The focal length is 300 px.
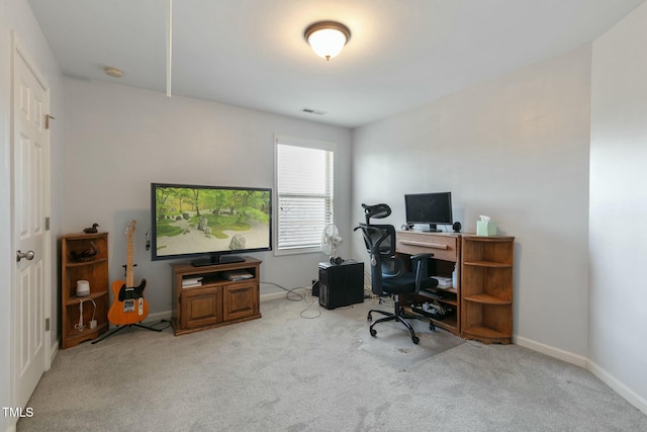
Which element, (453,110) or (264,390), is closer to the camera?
(264,390)

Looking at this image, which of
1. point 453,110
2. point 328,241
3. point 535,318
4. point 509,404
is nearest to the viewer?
point 509,404

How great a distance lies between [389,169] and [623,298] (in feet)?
9.03

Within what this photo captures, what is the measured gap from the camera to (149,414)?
183cm

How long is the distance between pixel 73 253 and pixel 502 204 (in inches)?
164

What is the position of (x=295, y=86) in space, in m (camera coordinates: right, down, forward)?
(-0.30, -1.41, 3.24)

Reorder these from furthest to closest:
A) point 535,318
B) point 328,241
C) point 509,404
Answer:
1. point 328,241
2. point 535,318
3. point 509,404

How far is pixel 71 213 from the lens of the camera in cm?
297

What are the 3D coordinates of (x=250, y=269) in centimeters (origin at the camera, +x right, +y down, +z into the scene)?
(-87, 64, 355)

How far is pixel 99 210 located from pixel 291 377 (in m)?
2.59

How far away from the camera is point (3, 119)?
1.51m

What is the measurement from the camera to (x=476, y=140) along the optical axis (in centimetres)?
319

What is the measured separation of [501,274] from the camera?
9.54 ft

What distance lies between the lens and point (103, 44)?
7.93 ft

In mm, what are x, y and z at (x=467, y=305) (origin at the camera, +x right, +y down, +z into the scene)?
(1427, 881, 2957)

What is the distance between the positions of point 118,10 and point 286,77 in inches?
56.2

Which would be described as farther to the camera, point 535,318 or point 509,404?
point 535,318

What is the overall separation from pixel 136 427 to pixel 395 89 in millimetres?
3587

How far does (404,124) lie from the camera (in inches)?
158

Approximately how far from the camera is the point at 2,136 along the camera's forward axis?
1.50 metres

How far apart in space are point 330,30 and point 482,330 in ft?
9.80

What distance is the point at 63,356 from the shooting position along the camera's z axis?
2504 millimetres

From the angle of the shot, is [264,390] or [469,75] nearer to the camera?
[264,390]
